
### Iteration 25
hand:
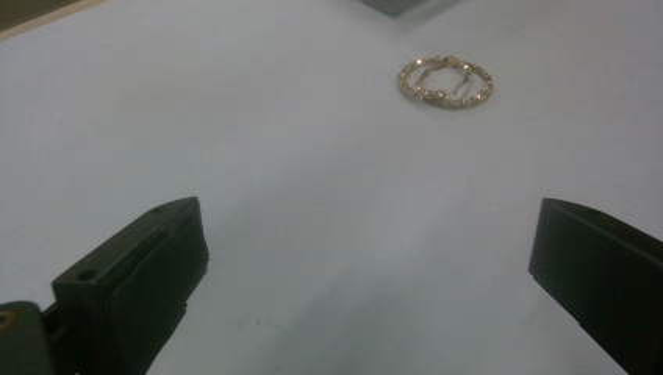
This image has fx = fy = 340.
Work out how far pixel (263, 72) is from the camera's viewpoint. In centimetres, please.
24 centimeters.


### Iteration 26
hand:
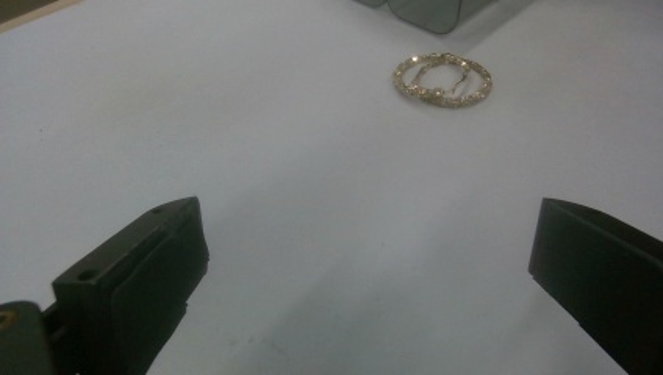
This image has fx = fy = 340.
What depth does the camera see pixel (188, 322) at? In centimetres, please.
14 centimeters.

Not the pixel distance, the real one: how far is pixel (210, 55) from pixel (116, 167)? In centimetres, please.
11 centimeters.

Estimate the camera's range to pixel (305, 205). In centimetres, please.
16 centimeters.

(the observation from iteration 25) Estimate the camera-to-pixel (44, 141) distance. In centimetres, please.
22 centimeters.

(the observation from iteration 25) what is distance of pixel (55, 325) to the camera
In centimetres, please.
6 centimeters.

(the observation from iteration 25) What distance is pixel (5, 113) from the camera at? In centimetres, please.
25 centimeters.

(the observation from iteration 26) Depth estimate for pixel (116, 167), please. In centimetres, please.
19 centimeters.

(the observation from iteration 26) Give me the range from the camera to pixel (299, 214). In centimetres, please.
16 centimeters.

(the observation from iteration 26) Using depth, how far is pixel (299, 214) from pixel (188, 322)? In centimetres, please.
6 centimeters.

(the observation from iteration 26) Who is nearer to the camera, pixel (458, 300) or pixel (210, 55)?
Pixel (458, 300).

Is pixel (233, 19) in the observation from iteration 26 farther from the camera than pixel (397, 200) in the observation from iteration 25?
Yes.

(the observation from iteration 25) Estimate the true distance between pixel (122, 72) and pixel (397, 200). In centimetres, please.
24 centimeters.

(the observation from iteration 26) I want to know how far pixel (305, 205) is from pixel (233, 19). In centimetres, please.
19 centimeters.

